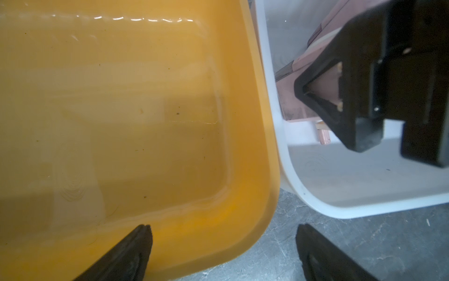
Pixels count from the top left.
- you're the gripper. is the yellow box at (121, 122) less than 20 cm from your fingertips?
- yep
